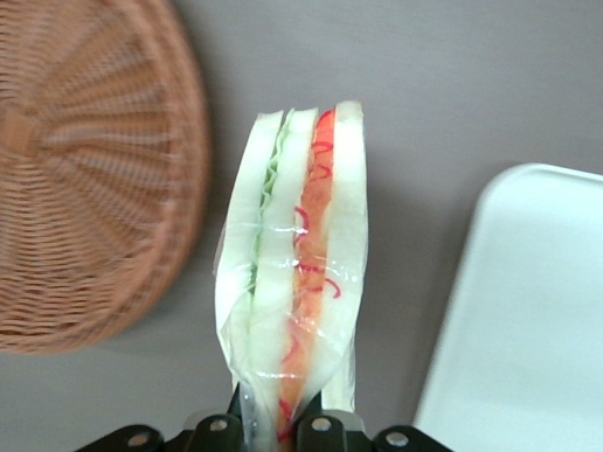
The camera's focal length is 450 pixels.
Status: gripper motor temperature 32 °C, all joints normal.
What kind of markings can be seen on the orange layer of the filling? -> It has thin, curved red squiggles on it.
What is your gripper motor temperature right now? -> 32 °C
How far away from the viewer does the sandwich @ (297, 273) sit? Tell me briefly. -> From the lens, the sandwich @ (297, 273) is about 14.1 centimetres away.
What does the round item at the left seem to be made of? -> Woven wicker or rattan
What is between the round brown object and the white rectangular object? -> A wrapped sandwich is between them, held in your gripper.
